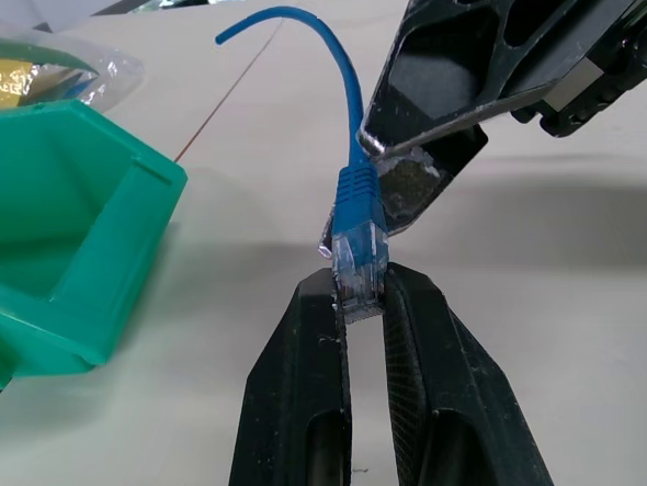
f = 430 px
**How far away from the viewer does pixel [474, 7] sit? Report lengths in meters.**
I'd say 0.079 m.

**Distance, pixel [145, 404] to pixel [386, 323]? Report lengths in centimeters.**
Straight line: 12.9 cm.

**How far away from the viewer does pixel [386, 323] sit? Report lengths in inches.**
It's roughly 3.4 in from the lens.

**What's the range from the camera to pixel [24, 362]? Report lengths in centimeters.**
17.0 cm.

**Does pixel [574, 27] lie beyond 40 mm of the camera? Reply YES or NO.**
YES.

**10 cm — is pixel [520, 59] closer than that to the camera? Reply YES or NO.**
YES.

